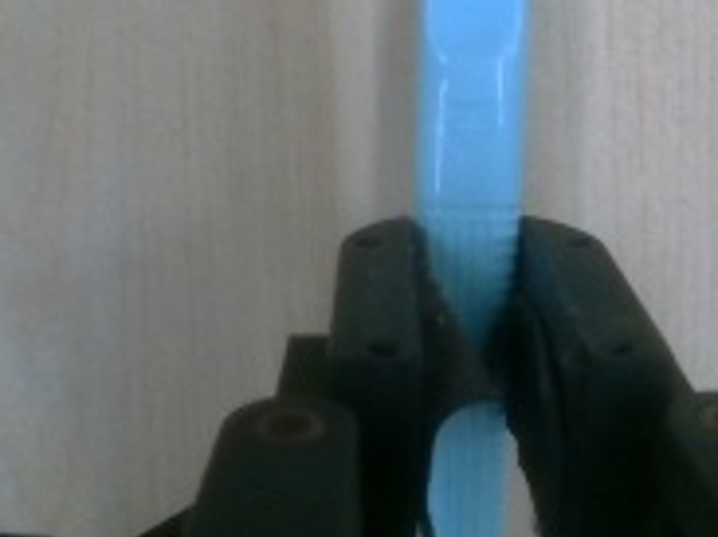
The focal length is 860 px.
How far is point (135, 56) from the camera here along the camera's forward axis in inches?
4.67

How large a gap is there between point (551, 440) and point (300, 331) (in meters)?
0.058

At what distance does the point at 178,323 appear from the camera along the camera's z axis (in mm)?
129

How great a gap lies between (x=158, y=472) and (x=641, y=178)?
0.281ft

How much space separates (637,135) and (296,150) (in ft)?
0.159

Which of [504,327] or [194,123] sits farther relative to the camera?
[194,123]

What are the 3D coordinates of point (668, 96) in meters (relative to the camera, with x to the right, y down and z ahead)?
(0.043, -0.024, 0.117)

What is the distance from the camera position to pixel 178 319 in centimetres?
12.9

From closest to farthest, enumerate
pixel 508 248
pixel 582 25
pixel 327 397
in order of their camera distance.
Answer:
pixel 327 397
pixel 508 248
pixel 582 25

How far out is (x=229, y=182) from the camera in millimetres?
123

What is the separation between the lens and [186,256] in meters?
0.126

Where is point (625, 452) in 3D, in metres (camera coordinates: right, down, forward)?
(0.023, 0.016, 0.073)

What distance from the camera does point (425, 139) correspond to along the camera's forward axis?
93 millimetres

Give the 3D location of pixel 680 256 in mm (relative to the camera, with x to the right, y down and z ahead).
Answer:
(47, -2, 123)

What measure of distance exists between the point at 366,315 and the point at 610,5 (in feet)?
0.208

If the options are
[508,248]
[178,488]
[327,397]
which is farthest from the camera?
[178,488]

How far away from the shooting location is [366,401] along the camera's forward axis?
72mm

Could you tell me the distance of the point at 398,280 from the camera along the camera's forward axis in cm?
8.5

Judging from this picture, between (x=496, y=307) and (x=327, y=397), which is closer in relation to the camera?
(x=327, y=397)

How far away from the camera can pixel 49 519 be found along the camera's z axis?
0.455ft

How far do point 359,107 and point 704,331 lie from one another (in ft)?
0.199

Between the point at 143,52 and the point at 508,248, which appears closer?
the point at 508,248
